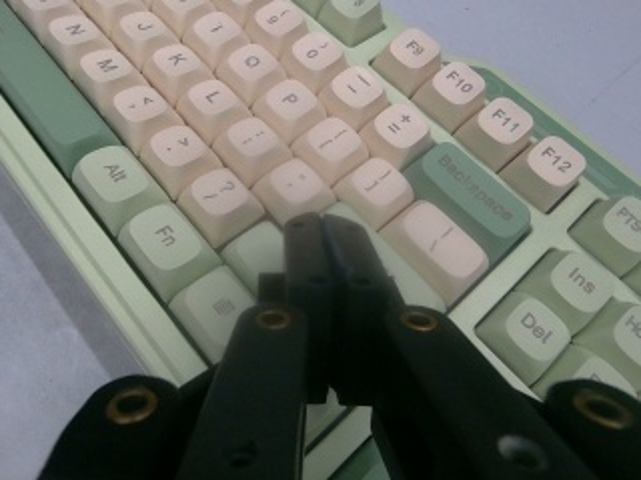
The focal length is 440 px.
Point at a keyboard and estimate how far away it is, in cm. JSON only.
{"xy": [185, 121], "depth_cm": 13.2}
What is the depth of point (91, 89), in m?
0.129
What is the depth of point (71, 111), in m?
0.123
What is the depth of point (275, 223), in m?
0.119
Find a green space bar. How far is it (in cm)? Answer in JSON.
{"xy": [71, 131], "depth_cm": 11.9}
